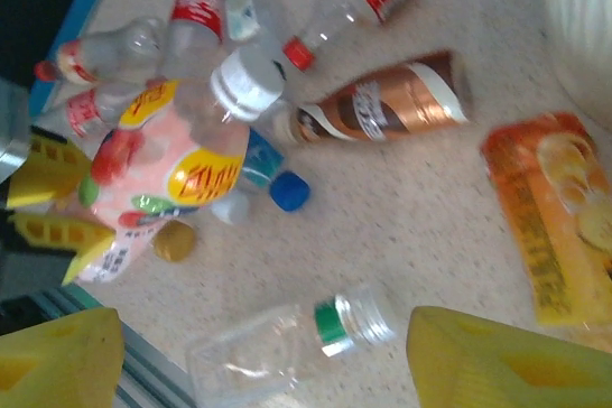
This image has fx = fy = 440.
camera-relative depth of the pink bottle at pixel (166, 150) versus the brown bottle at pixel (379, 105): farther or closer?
closer
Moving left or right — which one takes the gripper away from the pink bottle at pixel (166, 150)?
right
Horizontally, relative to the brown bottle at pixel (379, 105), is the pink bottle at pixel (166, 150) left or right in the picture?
left
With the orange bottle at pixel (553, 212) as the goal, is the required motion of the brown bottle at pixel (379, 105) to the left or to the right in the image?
right
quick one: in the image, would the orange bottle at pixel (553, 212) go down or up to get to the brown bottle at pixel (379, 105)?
up
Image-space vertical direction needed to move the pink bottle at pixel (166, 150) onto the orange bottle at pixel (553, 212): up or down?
down
